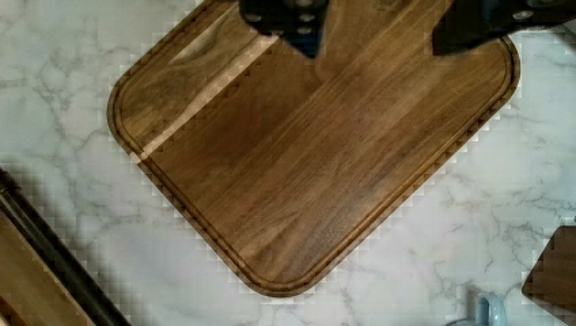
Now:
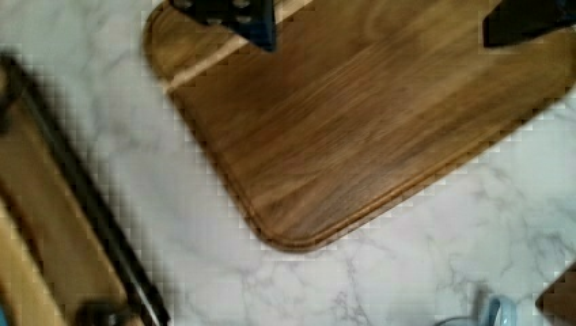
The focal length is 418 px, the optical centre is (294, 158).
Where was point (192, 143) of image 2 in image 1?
[171, 209]
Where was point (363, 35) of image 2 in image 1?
[315, 76]
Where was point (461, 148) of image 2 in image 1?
[423, 164]
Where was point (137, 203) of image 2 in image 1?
[129, 276]
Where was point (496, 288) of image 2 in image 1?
[483, 286]
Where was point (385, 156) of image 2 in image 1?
[356, 185]
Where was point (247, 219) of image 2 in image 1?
[239, 273]
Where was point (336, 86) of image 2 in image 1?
[298, 128]
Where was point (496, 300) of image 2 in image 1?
[485, 300]
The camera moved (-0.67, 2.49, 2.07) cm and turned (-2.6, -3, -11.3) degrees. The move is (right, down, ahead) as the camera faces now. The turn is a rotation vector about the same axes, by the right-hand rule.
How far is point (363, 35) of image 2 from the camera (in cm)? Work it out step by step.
In image 1: (315, 76)
Lens distortion: small
Without the rotation = (315, 76) rotated by (2.6, 3, 11.3) degrees = (355, 64)
Disparity in y = 64 - 35 = 29 px
Pixels from centre = 64 - 158 = -94 px
Depth = (focal length * move down - pixels from centre * move ahead) / disparity = (418 * 2.49 - (-94) * 2.07) / 29 = (1040.82 - (-194.58)) / 29 = 1235.4 / 29 = 42.6 cm
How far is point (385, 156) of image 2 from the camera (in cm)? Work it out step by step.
In image 1: (356, 185)
Lens distortion: small
Without the rotation = (356, 185) rotated by (2.6, 3, 11.3) degrees = (374, 180)
Disparity in y = 180 - 156 = 24 px
Pixels from centre = 180 - 158 = 22 px
Depth = (focal length * move down - pixels from centre * move ahead) / disparity = (418 * 2.49 - 22 * 2.07) / 24 = (1040.82 - 45.54) / 24 = 995.28 / 24 = 41.5 cm
